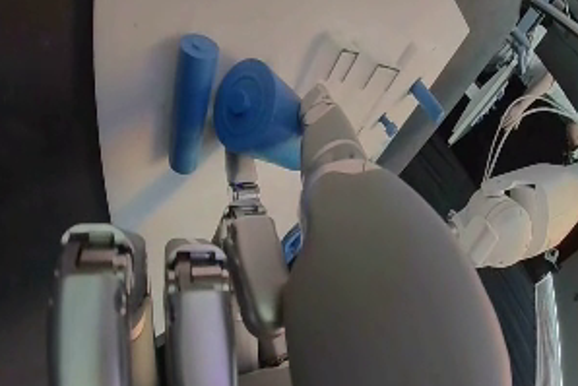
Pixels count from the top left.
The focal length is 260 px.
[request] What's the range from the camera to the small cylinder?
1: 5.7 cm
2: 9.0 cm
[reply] 2
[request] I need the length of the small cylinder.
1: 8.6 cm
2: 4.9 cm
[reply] 2
